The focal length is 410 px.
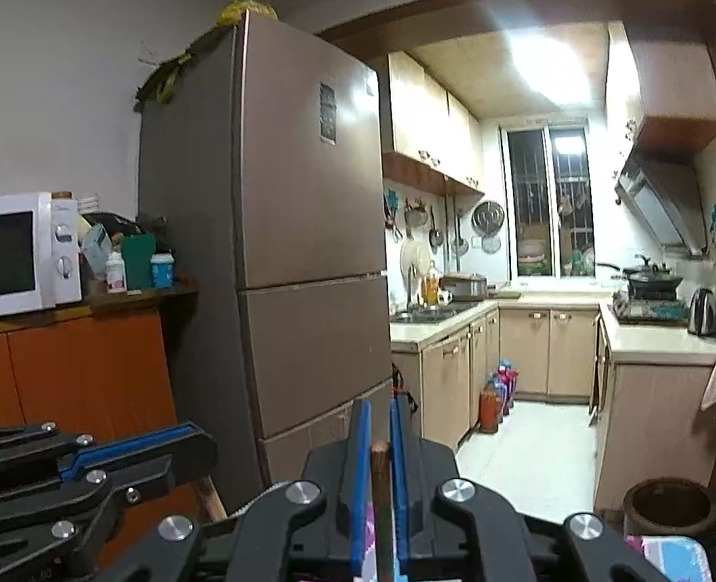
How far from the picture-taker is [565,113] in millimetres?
2903

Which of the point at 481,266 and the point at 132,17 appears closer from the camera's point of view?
the point at 132,17

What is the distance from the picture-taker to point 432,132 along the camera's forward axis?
229.3 centimetres

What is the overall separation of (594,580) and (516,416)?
116.26 inches

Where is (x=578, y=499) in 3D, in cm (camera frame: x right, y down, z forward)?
(103.7, 98.1, 155.5)

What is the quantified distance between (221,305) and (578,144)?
3.247 metres

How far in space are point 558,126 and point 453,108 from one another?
3.554 feet

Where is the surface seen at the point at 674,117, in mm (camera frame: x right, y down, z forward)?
(1148, -664, 1072)

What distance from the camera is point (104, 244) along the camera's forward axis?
2.861 ft

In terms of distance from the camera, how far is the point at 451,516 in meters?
0.070

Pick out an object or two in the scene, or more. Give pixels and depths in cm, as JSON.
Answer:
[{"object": "orange cabinet", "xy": [65, 379], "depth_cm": 71.5}]

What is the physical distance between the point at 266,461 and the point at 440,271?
2.621 meters

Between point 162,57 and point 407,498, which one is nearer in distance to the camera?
point 407,498

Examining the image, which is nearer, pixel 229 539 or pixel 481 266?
pixel 229 539

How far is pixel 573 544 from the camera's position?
55 mm

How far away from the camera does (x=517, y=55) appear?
6.656ft

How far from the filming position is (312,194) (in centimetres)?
102.3

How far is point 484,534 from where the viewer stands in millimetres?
61
